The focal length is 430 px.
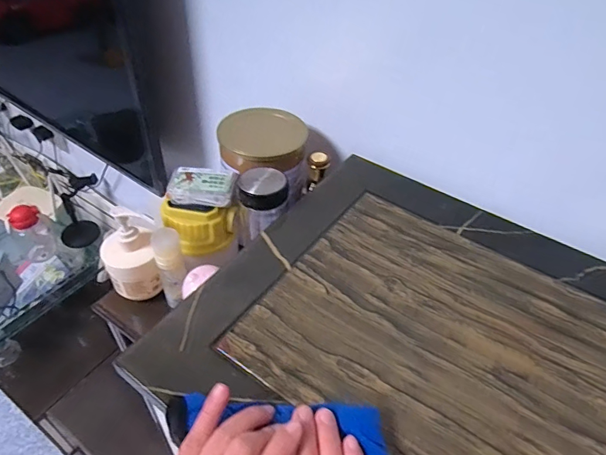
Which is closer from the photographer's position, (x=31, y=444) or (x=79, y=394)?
(x=79, y=394)

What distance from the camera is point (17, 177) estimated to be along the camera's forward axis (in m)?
1.492

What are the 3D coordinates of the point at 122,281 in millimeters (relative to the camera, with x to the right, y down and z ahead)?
(-242, 73, 575)

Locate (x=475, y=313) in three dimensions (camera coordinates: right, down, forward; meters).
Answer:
(0.182, 0.091, 0.454)

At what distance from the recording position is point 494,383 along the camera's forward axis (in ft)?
1.307

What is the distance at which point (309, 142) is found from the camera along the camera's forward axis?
2.067 ft

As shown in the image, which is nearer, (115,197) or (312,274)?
(312,274)

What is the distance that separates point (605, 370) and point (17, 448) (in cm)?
161.1

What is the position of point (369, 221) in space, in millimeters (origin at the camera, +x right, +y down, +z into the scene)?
(84, -7, 542)

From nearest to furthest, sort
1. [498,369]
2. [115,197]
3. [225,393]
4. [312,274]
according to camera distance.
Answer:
[225,393]
[498,369]
[312,274]
[115,197]

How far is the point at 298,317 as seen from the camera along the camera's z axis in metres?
0.438

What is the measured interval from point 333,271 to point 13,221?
41.39 inches

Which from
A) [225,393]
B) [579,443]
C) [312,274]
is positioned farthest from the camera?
[312,274]

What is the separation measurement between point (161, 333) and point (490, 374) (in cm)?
31.5

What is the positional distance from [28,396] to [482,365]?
137.5 cm

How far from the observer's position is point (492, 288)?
1.574 ft

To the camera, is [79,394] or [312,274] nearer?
[312,274]

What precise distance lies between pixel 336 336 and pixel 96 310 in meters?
0.373

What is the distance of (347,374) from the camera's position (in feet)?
1.305

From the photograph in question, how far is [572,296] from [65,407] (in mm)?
1192

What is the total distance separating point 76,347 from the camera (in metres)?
1.371

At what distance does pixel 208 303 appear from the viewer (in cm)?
44.0

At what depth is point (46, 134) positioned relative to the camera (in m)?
1.221
